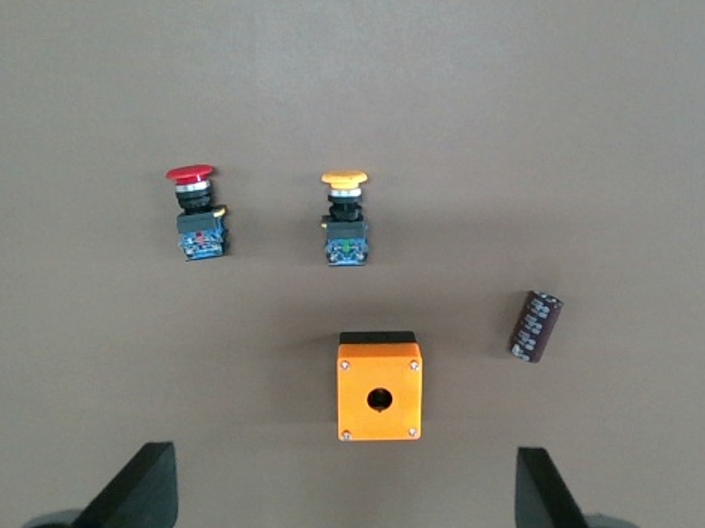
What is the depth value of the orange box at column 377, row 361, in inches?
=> The camera is 19.3 inches from the orange box at column 377, row 361.
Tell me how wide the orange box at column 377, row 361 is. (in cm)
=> Close to 7.1 centimeters.
